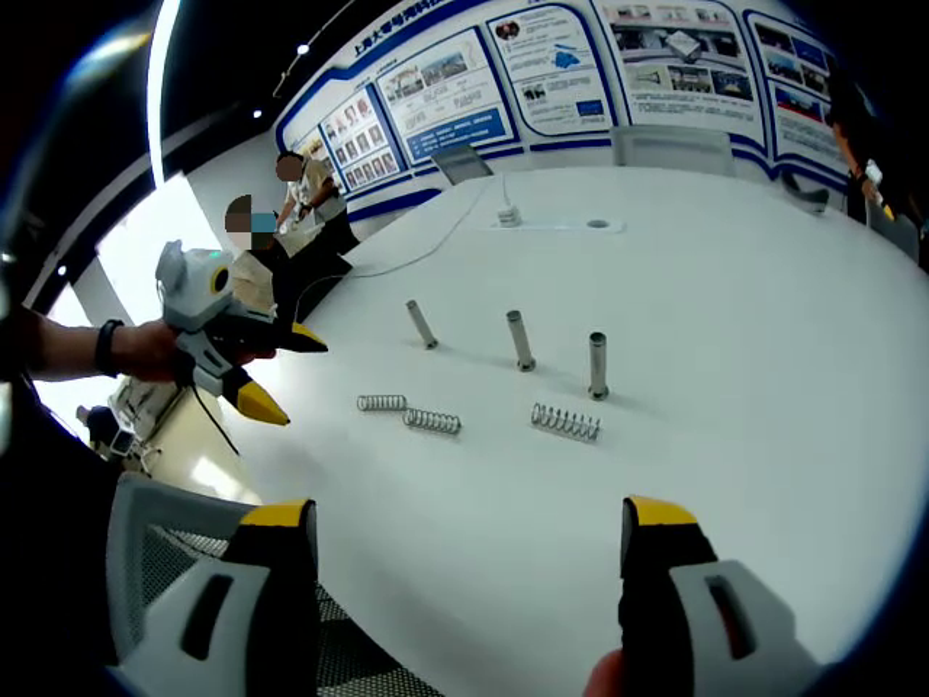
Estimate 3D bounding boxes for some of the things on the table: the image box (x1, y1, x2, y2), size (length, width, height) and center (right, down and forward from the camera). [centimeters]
- metal cylindrical pin: [588, 333, 610, 401], [1.5, 1.1, 5.7], [9.6, 1.4, 20.4] cm

